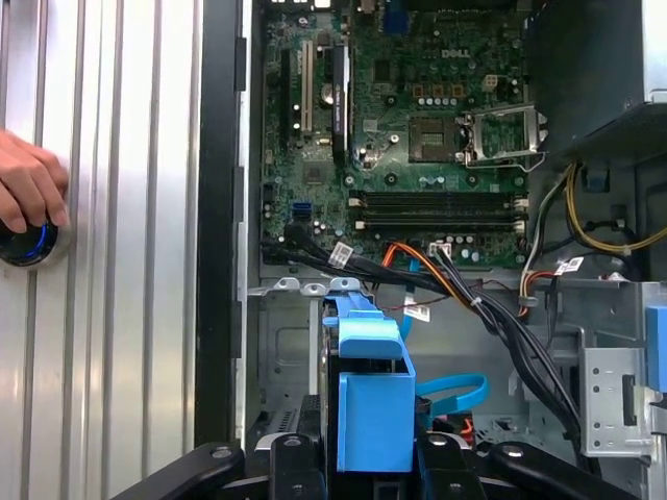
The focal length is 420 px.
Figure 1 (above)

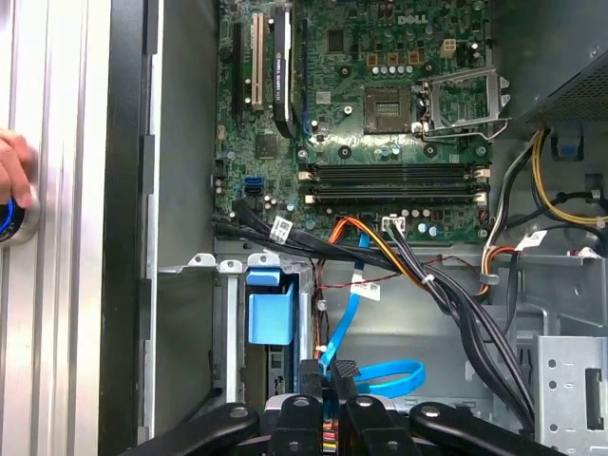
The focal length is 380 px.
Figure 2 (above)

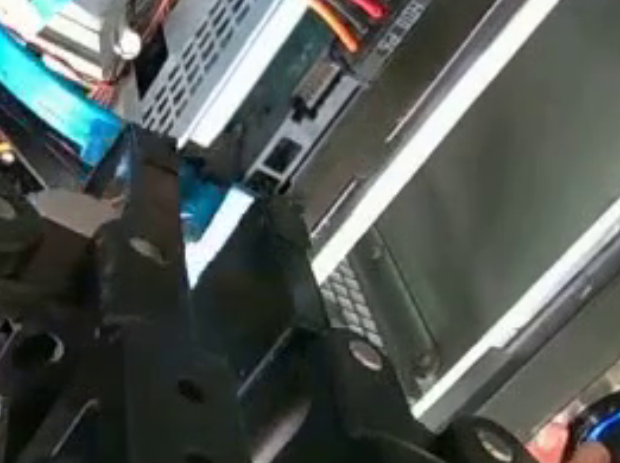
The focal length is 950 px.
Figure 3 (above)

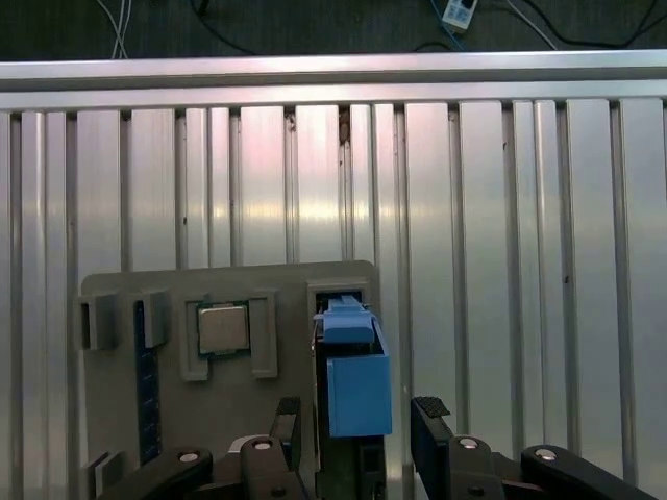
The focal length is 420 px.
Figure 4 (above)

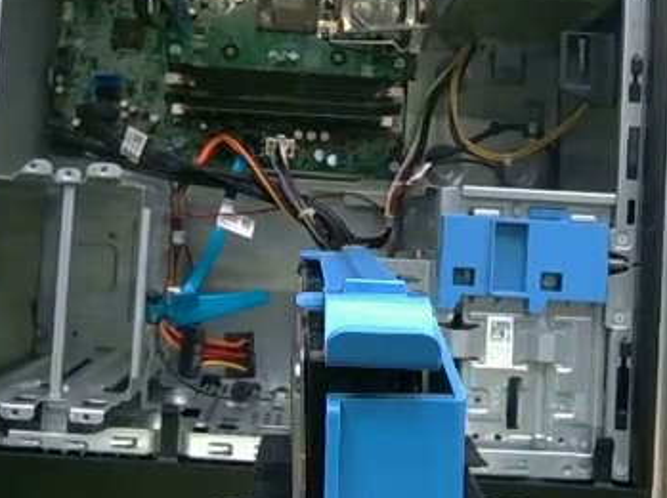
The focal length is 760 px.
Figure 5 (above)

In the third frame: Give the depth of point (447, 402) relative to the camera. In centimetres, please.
Roughly 22.8 cm.
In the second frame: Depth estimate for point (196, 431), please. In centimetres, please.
Roughly 9.7 cm.
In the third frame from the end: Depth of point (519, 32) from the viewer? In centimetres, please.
Roughly 19.4 cm.
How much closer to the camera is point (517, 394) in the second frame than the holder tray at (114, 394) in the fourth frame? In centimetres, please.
7.0 cm.
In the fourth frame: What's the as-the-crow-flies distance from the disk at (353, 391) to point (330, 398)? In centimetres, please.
Roughly 0.8 cm.
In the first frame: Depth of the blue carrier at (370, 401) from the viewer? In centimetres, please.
Roughly 10.8 cm.
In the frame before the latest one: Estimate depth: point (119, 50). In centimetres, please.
Roughly 115.6 cm.
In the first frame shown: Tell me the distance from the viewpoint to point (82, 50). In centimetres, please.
Roughly 42.0 cm.
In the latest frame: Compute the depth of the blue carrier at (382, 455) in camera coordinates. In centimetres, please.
Roughly 11.6 cm.
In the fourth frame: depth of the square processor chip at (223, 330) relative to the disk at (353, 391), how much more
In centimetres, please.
Roughly 14.2 cm.
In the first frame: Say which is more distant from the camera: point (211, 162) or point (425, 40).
Point (425, 40).
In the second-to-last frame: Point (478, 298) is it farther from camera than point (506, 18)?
Nope.
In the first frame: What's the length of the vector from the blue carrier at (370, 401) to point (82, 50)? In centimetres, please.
Roughly 47.9 cm.
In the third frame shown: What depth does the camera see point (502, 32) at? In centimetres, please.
Roughly 19.3 cm.
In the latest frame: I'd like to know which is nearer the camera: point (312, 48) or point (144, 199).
Point (144, 199).
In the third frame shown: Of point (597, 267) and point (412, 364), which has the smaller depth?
Point (597, 267).
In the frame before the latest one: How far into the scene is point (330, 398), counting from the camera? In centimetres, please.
Roughly 13.6 cm.
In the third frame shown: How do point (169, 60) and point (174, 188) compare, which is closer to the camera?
Point (174, 188).
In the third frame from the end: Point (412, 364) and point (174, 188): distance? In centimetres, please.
Roughly 14.7 cm.
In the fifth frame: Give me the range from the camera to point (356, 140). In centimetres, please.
Roughly 51.8 cm.
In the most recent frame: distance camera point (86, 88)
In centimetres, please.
Roughly 50.8 cm.
